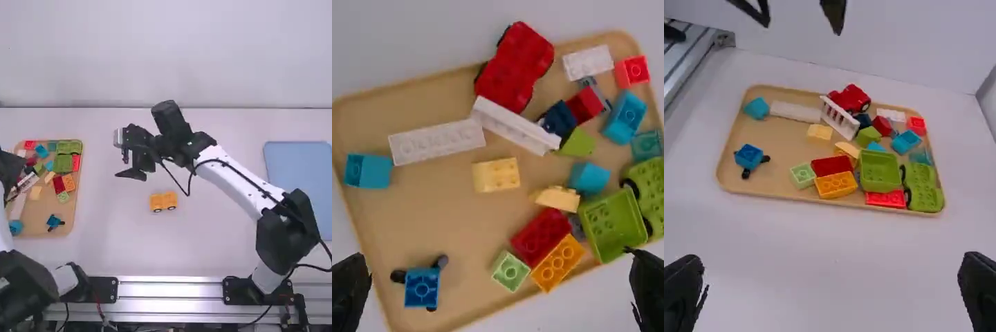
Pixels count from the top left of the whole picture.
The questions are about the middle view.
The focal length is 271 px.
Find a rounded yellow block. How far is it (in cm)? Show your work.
Pixel: (556, 198)
Endpoints: (537, 192), (579, 202)
Span in pixels = √((579 − 537)² + (202 − 192)²) = 43 px
True span ≈ 4.7 cm
Depth = focal length × true span ÷ span in pixels = 271 × 4.7 ÷ 43 = 29.6 cm
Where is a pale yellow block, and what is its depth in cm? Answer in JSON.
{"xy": [497, 175], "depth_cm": 28.7}
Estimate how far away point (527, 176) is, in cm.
31.4
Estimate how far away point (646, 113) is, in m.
0.34
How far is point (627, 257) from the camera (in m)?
0.34
